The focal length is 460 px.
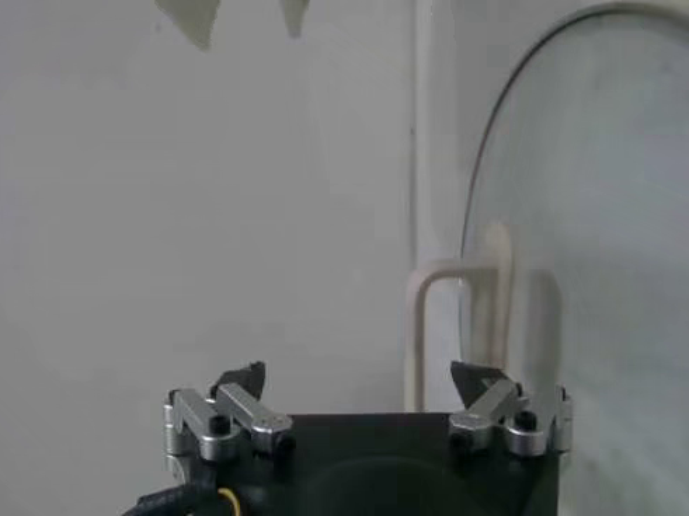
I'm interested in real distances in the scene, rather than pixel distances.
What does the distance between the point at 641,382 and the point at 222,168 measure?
523 mm

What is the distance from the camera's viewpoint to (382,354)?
631mm

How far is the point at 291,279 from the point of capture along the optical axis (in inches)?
24.18

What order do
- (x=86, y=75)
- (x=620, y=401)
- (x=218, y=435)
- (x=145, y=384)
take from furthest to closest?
(x=145, y=384) > (x=86, y=75) > (x=620, y=401) > (x=218, y=435)

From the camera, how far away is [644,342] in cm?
16.9

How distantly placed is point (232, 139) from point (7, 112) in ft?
0.942

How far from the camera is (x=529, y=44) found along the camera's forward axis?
0.256 meters

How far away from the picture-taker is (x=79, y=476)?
0.644 metres

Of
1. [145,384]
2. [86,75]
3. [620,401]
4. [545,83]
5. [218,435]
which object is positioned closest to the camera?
[218,435]

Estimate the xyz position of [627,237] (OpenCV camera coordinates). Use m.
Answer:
(0.109, -0.008, 0.178)

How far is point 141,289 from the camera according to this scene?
23.96 inches

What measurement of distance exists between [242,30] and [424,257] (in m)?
0.360

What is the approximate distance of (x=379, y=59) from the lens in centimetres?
58.0

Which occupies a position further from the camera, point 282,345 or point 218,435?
point 282,345

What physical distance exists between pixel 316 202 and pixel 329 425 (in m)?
0.454

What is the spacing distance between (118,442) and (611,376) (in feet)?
2.151

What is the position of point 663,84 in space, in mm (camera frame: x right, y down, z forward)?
(109, -59, 159)

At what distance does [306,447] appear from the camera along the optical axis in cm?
15.5

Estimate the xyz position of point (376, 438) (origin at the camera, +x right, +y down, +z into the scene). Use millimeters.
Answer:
(11, 62, 159)

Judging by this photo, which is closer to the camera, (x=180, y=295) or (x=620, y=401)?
(x=620, y=401)

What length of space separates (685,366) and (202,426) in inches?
6.26

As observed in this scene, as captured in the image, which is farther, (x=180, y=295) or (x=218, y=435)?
(x=180, y=295)

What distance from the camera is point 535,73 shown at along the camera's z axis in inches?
9.57
